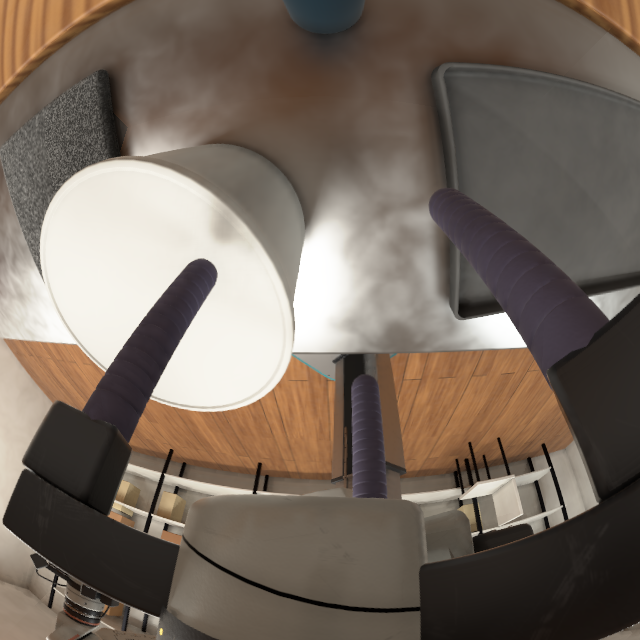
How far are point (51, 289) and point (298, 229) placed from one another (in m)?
0.232

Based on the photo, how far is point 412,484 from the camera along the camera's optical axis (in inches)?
117.19

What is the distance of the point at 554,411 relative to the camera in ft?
7.070

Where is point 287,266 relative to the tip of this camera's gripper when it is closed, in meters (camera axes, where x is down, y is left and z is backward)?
(-0.022, 0.029, -0.045)

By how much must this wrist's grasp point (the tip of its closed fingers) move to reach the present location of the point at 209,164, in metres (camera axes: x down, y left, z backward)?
(-0.087, 0.079, -0.015)

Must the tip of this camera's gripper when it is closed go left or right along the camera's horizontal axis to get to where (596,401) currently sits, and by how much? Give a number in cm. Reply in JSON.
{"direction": "right", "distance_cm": 3.0}

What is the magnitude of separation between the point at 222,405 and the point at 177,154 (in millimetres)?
206

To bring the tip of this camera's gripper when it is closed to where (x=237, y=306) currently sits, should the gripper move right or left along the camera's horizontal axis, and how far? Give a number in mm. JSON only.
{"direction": "left", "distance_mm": 58}

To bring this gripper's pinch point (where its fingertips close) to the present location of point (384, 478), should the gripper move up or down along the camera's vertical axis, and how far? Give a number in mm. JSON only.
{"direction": "down", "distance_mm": 90}

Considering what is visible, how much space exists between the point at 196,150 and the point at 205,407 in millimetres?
220

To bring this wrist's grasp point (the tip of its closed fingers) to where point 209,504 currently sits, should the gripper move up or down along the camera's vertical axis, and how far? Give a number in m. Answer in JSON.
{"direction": "down", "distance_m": 0.046}

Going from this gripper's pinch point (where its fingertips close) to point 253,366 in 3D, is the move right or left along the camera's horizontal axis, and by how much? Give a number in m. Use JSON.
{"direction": "left", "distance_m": 0.056}

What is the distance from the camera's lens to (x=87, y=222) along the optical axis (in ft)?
0.429

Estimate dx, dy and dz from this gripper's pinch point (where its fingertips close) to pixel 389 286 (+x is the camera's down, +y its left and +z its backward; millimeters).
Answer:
(-28, -79, -206)

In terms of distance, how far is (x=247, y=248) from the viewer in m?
0.143

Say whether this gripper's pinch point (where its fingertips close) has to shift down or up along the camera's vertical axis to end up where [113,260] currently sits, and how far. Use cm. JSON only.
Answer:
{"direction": "up", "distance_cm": 2.5}

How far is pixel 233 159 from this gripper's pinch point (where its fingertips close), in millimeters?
144

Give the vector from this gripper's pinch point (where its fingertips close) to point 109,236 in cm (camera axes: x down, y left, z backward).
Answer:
(-3.8, 13.9, 0.2)

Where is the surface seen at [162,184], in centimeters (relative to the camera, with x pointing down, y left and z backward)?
(-7.0, 8.1, -12.0)

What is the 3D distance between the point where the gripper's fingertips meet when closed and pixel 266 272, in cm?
4.0
